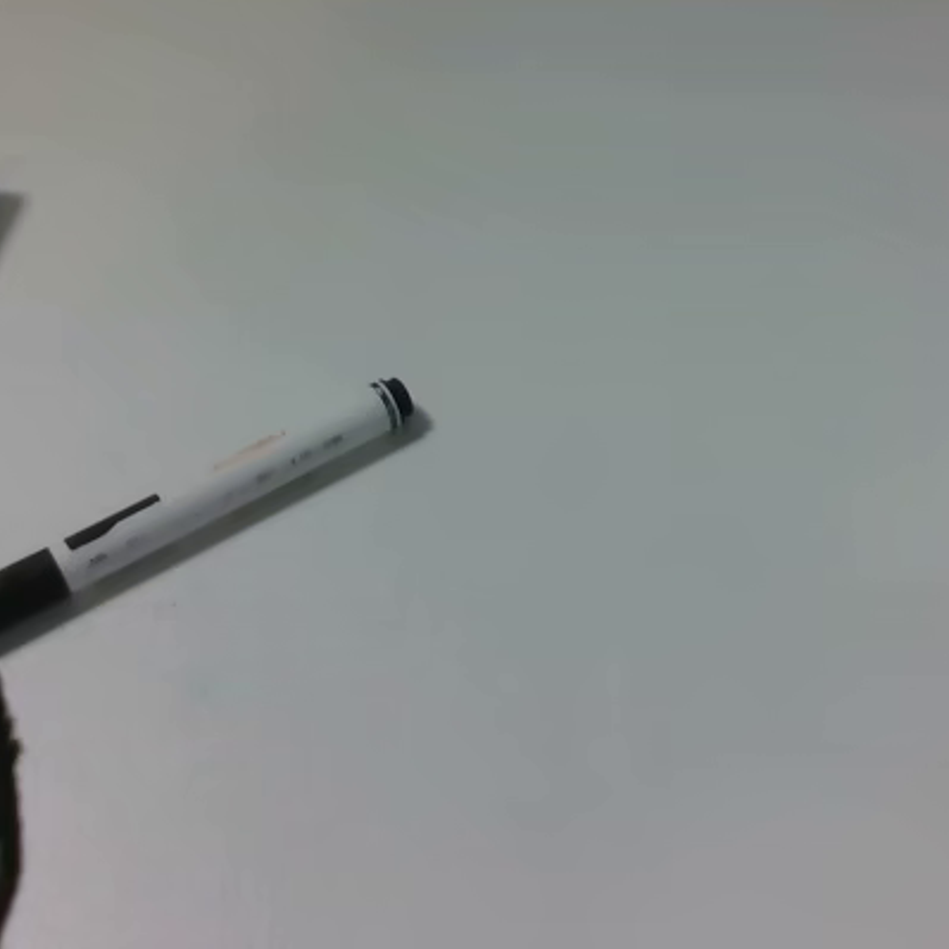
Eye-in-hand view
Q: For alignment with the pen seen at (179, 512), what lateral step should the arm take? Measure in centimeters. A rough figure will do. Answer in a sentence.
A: The off-center distance of the pen seen at (179, 512) from the gripper centerline is 10 cm to the left.
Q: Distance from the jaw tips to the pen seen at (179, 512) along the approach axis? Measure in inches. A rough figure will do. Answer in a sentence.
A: Only counting the approach direction, the pen seen at (179, 512) is forward of the fingertip plane by 11 in.
